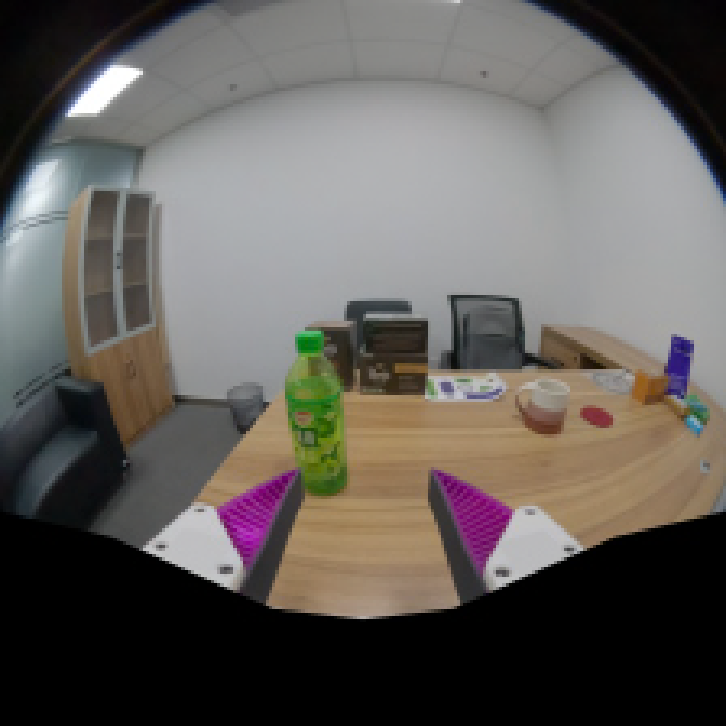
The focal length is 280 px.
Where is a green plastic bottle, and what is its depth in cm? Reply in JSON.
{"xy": [312, 390], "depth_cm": 28.4}
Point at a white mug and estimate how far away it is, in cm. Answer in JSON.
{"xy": [546, 413], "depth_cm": 40.9}
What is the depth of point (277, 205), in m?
1.658
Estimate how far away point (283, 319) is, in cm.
190.2
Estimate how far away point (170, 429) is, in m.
1.801
